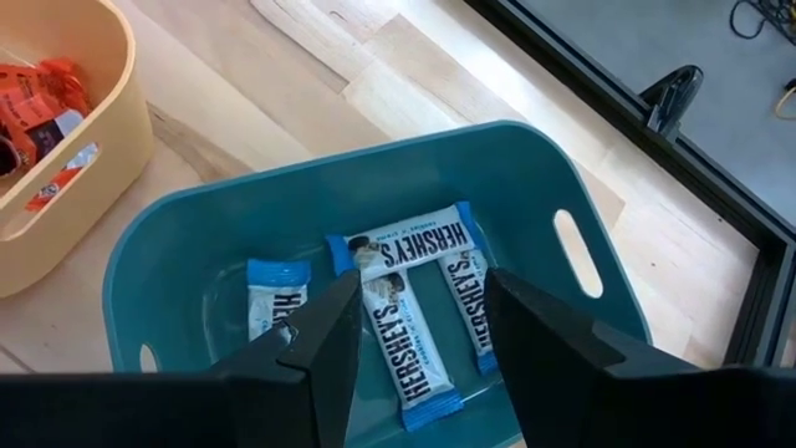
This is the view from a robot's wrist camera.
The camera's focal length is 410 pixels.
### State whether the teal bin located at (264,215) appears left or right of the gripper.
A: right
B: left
B

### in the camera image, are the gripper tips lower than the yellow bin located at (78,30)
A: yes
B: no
A

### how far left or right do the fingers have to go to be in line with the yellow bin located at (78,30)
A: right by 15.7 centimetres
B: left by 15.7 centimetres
B

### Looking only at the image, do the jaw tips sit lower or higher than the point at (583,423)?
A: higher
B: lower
A

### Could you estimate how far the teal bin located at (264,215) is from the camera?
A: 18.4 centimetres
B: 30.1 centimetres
A

